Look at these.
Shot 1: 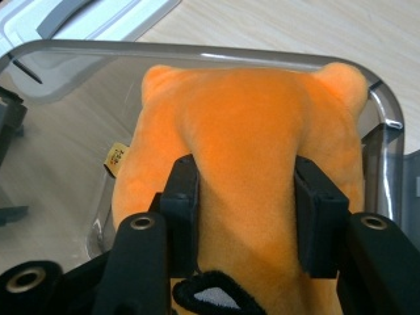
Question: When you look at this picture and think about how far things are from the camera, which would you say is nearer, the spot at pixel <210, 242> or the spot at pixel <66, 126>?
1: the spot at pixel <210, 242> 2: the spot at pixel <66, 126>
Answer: 1: the spot at pixel <210, 242>

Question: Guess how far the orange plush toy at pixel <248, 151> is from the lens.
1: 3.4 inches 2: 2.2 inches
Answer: 1: 3.4 inches

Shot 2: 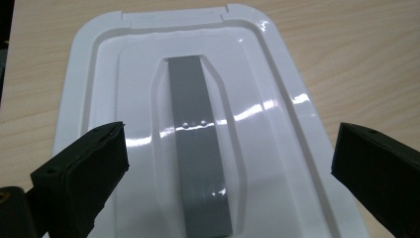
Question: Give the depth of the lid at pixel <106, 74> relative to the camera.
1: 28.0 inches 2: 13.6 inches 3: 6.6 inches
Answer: 3: 6.6 inches

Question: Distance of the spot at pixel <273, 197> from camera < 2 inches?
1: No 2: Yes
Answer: 1: No

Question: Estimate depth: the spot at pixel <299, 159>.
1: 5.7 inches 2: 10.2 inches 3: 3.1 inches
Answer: 1: 5.7 inches

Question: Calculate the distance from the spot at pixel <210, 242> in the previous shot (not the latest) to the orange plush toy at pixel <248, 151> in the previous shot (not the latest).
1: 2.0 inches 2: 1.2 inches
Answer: 2: 1.2 inches

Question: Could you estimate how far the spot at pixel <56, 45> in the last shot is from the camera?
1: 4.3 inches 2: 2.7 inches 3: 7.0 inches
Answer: 3: 7.0 inches

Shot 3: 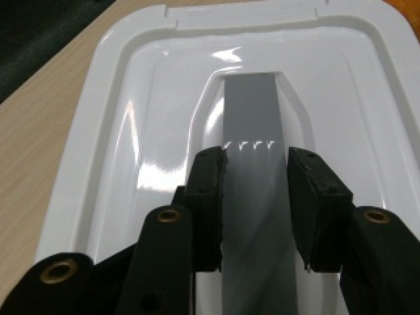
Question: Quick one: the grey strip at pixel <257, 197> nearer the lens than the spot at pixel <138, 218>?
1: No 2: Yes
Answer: 2: Yes

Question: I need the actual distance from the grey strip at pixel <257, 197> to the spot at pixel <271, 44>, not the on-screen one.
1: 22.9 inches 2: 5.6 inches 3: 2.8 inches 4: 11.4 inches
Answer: 2: 5.6 inches

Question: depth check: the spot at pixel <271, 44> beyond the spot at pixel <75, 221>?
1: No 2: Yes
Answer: 2: Yes

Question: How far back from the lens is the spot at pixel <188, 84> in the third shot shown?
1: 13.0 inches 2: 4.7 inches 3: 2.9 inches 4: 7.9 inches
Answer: 4: 7.9 inches

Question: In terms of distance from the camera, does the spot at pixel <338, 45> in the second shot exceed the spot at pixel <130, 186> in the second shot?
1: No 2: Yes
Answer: 2: Yes

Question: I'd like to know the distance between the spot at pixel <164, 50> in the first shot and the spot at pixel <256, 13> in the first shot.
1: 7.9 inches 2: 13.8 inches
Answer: 1: 7.9 inches

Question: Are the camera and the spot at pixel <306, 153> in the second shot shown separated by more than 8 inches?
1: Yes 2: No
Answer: 2: No

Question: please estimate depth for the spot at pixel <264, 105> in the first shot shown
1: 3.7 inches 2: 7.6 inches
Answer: 1: 3.7 inches

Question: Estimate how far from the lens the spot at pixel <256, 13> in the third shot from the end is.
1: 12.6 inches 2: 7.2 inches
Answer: 1: 12.6 inches

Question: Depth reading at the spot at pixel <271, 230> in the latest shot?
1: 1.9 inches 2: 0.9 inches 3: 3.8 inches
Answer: 3: 3.8 inches

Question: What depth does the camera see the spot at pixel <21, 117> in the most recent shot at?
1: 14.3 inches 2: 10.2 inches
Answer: 1: 14.3 inches

